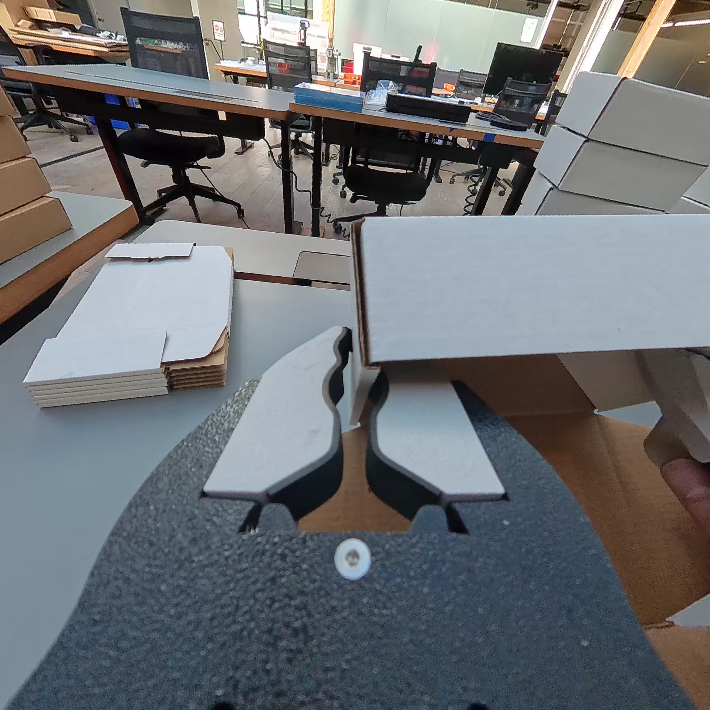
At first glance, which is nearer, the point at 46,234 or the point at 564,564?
the point at 564,564

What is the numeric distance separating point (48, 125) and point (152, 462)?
508.9cm

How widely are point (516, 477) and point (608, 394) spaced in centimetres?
17.6

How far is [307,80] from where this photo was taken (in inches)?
115.48

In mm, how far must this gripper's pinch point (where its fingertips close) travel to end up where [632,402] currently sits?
190

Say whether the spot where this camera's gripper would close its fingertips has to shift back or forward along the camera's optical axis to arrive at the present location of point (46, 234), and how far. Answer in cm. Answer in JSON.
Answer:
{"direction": "forward", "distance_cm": 26.3}

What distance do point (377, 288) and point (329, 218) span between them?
2693 mm

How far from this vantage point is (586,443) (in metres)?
0.190

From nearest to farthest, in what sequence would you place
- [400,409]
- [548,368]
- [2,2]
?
1. [400,409]
2. [548,368]
3. [2,2]

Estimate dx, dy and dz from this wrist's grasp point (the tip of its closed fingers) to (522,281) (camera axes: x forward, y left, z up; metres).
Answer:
(-0.054, -0.050, 0.011)

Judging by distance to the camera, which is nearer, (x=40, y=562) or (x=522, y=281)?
(x=522, y=281)

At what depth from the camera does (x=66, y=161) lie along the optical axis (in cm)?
272.8

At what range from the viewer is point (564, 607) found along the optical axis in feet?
0.144

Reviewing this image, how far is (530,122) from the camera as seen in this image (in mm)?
3004

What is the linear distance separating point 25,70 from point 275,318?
2000 mm

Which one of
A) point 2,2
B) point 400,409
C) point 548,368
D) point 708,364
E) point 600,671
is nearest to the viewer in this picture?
point 600,671

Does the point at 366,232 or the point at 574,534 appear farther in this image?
the point at 366,232

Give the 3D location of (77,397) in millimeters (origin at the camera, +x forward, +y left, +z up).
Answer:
(267, 248, -38)

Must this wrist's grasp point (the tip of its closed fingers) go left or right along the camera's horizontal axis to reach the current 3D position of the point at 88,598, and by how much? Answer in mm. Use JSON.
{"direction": "left", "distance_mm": 42}

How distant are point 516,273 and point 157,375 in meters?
0.296

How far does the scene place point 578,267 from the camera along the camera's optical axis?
0.091m

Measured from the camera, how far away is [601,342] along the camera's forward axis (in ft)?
0.271

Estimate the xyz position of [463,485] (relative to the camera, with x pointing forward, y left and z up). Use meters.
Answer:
(0.064, -0.024, -0.028)

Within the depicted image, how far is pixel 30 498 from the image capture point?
0.708 ft

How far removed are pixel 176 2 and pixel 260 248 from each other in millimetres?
7450

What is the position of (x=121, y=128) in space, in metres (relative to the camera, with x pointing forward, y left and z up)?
(2.530, 1.986, 1.927)

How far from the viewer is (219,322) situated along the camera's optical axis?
32.2cm
